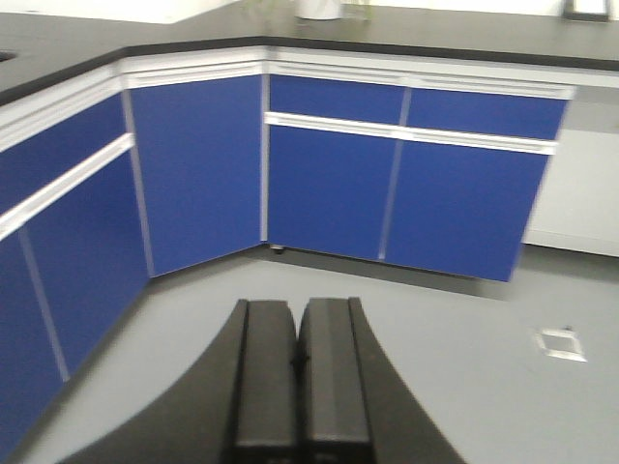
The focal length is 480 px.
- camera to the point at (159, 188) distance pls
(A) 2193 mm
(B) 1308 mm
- (B)
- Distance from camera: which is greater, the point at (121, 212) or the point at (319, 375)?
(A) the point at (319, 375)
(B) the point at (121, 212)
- (B)
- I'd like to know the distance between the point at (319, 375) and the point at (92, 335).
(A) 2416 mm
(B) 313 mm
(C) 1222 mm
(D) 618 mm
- (C)
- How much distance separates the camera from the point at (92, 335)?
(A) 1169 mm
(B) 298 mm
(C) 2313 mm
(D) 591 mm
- (A)
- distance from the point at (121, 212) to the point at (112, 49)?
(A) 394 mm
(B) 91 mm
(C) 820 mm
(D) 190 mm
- (A)
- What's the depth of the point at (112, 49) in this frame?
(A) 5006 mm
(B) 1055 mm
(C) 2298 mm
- (B)
